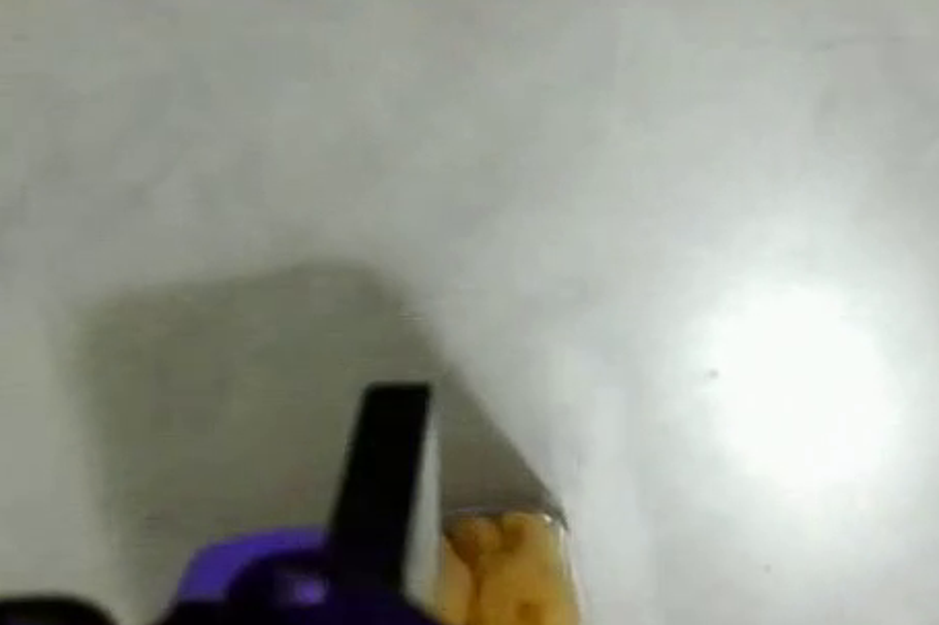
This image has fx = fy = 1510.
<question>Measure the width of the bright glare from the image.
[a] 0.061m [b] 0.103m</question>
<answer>[a] 0.061m</answer>
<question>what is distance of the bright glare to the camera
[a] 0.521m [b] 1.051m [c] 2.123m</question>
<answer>[a] 0.521m</answer>
